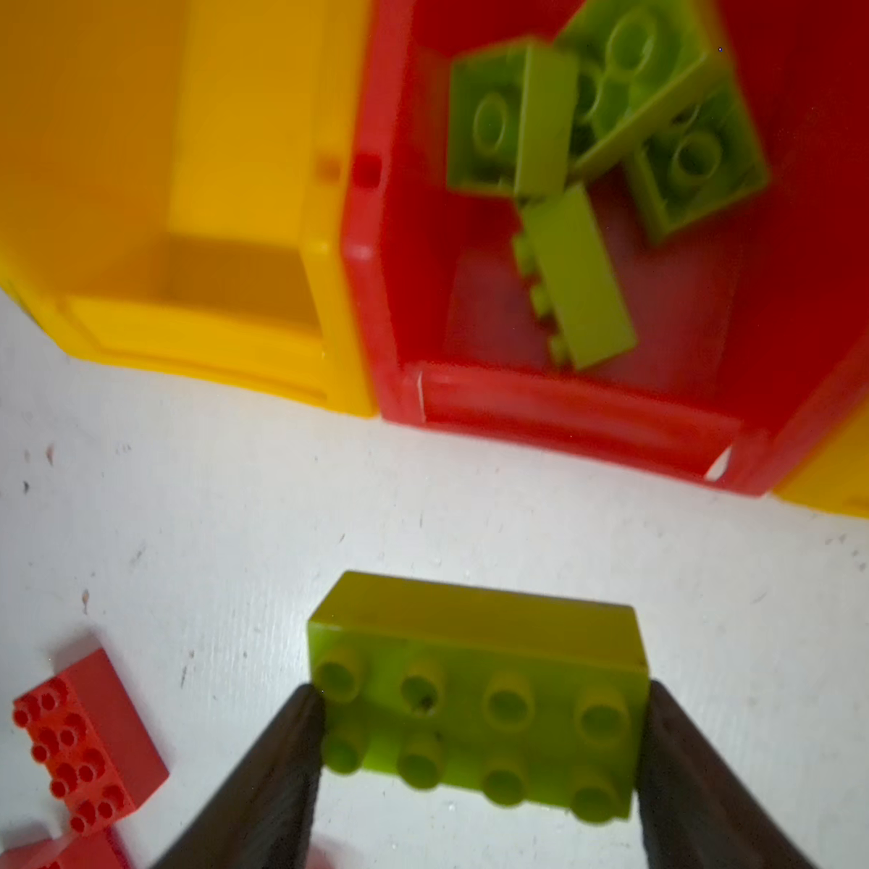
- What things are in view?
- Green and red toy bricks, red and yellow bins, a white surface and dark gripper fingers.
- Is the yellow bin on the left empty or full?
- It looks empty
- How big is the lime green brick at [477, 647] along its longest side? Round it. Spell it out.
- Five centimetres
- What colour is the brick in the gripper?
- Lime green
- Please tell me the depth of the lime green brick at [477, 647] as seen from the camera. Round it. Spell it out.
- Eight centimetres
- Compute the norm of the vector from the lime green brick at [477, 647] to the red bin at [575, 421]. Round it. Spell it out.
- Eight centimetres
